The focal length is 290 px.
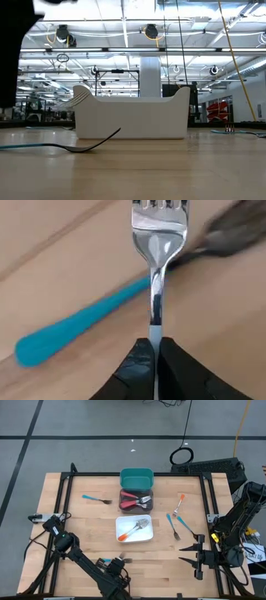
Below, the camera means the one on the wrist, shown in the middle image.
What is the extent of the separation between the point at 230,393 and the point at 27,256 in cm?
15.3

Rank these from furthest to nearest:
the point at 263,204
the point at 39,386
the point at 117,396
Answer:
the point at 39,386
the point at 263,204
the point at 117,396

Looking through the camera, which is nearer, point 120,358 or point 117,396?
point 117,396

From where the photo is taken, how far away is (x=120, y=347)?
0.166 meters

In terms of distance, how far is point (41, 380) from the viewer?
0.573 ft

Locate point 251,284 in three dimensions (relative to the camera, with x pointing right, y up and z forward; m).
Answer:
(0.062, 0.008, 0.154)

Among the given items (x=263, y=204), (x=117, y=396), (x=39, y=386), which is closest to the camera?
(x=117, y=396)

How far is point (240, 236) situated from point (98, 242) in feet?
0.260

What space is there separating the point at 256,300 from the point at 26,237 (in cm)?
14.2

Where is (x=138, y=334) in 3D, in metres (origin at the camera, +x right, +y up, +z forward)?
(0.003, -0.020, 0.164)

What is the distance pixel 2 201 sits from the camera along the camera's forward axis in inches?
7.31

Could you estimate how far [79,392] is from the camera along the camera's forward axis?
170 mm

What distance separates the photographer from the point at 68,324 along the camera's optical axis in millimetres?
173

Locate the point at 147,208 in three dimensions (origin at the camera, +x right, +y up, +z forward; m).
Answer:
(0.005, 0.035, 0.111)

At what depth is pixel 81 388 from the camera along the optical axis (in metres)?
0.170

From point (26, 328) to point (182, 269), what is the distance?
102 mm

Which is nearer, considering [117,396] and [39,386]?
[117,396]

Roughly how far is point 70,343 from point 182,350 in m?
0.098

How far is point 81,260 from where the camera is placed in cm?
17.3

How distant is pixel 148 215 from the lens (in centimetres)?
11.0

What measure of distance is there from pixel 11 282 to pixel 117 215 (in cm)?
8.0

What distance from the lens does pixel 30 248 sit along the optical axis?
0.590ft

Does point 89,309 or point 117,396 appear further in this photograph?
point 89,309
